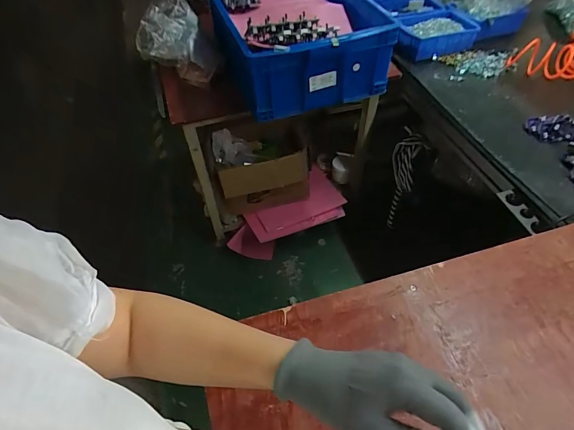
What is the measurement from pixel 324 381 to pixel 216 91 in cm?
113.3

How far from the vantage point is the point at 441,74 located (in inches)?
49.45

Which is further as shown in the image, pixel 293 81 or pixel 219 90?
pixel 219 90

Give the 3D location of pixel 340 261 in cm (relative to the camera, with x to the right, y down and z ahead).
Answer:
(23.5, 21.1, 156.3)

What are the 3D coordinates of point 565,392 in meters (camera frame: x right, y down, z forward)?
(0.401, 0.257, 0.498)

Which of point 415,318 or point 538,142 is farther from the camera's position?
point 538,142

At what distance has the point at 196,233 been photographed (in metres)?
1.659

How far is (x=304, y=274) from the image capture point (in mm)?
1548

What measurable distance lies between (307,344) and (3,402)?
0.680 ft

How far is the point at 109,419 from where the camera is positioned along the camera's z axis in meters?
0.200

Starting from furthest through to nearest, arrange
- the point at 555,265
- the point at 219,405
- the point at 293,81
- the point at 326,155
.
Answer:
the point at 326,155
the point at 293,81
the point at 555,265
the point at 219,405

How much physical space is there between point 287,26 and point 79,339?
913 mm

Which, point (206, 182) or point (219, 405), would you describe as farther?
point (206, 182)

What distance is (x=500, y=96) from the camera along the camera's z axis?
3.764ft

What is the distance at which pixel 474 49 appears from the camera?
1355 mm

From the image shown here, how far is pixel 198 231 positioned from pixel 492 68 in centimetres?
131.6

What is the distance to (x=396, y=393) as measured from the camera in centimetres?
24.5

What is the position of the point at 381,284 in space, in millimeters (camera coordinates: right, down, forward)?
(166, 124, 616)

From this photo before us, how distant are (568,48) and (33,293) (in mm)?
1549

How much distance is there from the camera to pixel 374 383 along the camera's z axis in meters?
0.249

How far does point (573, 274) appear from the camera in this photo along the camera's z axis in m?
0.637

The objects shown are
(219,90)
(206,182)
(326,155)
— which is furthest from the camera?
(326,155)

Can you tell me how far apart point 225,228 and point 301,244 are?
360 mm
